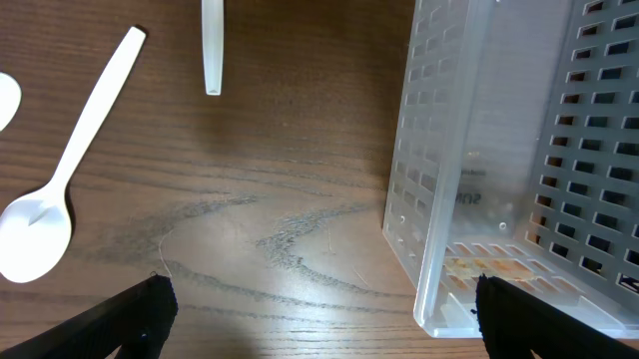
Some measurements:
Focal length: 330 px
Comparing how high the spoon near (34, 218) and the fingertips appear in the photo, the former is higher.
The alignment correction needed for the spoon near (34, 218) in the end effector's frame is 16.3 centimeters to the left and 2.8 centimeters down.
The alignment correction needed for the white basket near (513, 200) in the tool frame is 13.7 centimeters to the right and 4.3 centimeters down.
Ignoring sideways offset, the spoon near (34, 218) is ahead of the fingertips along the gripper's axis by 8.3 centimeters.
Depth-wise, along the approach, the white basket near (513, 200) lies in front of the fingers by 13.0 centimeters.
